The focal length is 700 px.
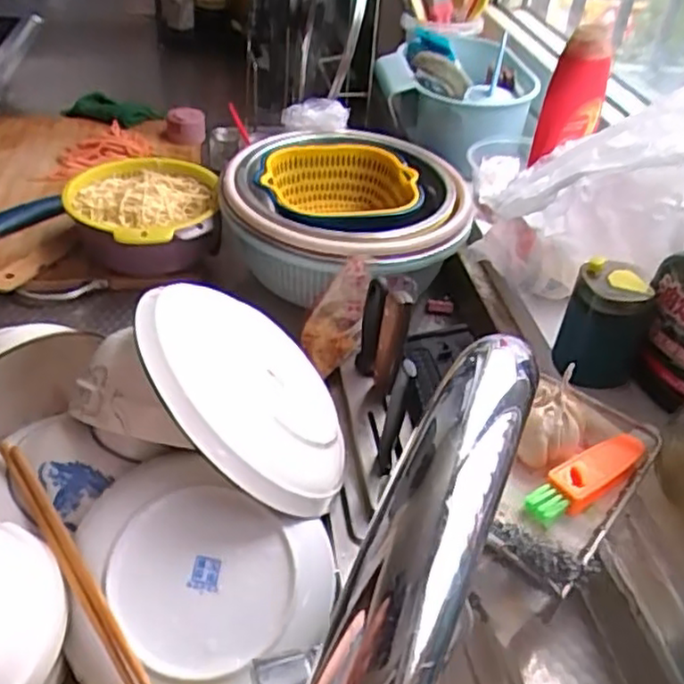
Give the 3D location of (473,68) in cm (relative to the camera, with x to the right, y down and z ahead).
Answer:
(21.0, -43.5, 111.9)

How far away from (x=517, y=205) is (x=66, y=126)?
2.428 feet

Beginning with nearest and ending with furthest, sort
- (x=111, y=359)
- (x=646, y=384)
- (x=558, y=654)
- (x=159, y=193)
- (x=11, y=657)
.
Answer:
(x=11, y=657)
(x=111, y=359)
(x=646, y=384)
(x=558, y=654)
(x=159, y=193)

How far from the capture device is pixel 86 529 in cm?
45.8

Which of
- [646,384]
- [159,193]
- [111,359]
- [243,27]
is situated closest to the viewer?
[111,359]

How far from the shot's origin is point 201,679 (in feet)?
1.36

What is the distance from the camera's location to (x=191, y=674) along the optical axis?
416 mm

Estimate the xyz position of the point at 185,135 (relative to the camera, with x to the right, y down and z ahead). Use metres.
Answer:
(-0.221, -0.292, 0.991)

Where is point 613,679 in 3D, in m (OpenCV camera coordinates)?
(0.178, 0.221, 0.459)

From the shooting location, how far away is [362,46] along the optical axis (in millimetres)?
999

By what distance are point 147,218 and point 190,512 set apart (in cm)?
35.3

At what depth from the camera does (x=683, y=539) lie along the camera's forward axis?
443 millimetres

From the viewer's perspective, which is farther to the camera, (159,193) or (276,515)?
(159,193)

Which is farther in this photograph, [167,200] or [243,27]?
[243,27]

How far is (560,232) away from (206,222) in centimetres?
33.5

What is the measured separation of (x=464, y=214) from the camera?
2.301 feet

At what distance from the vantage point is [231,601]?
437 mm

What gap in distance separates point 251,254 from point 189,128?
16.22 inches

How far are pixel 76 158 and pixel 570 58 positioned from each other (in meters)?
0.63

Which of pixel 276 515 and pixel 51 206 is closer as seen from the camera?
pixel 276 515

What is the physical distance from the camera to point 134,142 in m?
0.95

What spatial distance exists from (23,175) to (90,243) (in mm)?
231

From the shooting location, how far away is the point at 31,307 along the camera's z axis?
698mm
